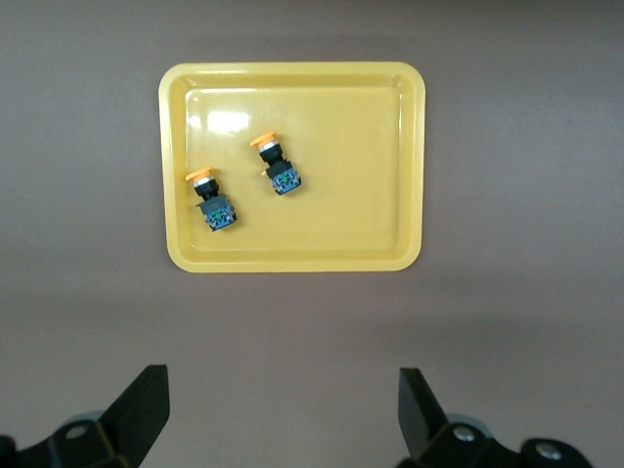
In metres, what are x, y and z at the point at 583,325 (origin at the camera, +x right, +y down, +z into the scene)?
(0.390, 0.132, 0.555)

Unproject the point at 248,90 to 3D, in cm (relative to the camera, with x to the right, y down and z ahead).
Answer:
(-8.3, -18.9, 51.4)

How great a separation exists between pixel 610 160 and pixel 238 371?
59.3 cm

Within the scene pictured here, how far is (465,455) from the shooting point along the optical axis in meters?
0.096

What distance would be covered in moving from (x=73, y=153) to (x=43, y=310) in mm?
228

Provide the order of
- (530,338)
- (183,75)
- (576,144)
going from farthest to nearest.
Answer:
(530,338), (576,144), (183,75)

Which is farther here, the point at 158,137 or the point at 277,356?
the point at 277,356

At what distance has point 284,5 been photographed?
50.0cm

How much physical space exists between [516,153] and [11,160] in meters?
0.681

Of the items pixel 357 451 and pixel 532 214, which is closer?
pixel 532 214

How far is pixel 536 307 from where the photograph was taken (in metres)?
0.551

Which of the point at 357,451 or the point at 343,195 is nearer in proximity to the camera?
the point at 343,195

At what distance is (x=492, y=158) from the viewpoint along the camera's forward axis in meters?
0.525

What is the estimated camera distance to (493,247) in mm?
541

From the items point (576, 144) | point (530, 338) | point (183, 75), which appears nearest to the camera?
point (183, 75)

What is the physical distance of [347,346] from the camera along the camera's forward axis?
1.836ft

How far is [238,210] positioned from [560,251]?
45.1 centimetres

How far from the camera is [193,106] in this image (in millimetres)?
517

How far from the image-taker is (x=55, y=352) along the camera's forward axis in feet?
1.845

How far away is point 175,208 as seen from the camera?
0.512 metres

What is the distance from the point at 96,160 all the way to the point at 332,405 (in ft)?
1.566

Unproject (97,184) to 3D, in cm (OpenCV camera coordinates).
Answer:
(-29.1, -6.7, 53.1)

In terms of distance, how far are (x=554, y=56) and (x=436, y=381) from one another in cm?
47.2
